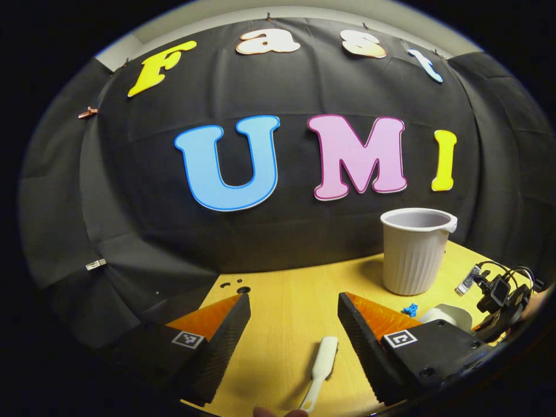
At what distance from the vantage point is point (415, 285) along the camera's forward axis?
0.37m

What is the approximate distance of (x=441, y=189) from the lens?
0.52 m

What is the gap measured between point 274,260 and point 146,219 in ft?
1.65

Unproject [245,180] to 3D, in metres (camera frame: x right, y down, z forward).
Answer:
(-0.092, -0.091, 0.516)

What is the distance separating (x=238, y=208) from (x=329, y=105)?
443 mm

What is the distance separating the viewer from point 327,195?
1.771ft

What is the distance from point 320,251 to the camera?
63.2 centimetres

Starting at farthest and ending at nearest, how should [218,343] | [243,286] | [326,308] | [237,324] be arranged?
1. [243,286]
2. [326,308]
3. [237,324]
4. [218,343]

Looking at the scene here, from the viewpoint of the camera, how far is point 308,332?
1.198 feet

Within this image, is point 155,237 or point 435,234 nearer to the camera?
point 435,234

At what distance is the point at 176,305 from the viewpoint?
0.57 metres

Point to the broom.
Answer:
(319, 365)

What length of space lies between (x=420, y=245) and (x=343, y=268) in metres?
0.36

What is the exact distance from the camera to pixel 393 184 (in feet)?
1.71

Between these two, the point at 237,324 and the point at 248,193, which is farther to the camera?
the point at 248,193

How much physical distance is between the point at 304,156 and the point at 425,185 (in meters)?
0.47

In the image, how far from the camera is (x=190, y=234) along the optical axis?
58.3cm

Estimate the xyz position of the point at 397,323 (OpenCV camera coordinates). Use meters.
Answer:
(0.064, 0.072, 0.067)
